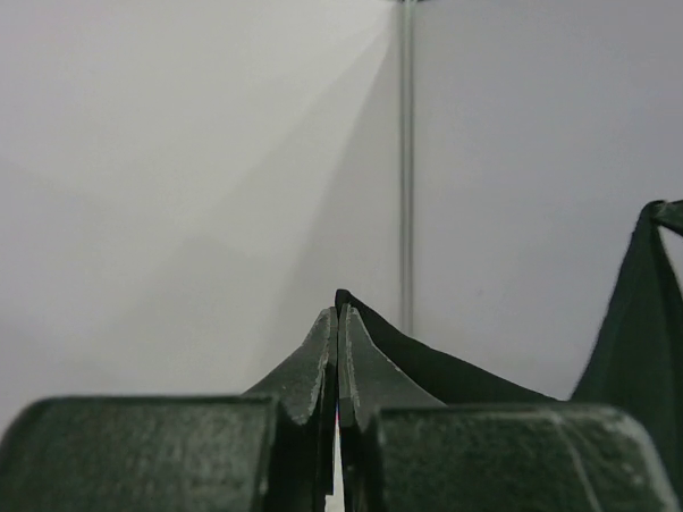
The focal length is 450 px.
Taking pixel x=517, y=131 as the reference, pixel x=393, y=288 is farther away by 29 centimeters.
Pixel x=637, y=147 sits 75 centimeters from the camera.
The z-distance from the camera to pixel x=599, y=284 is 85 centimeters.
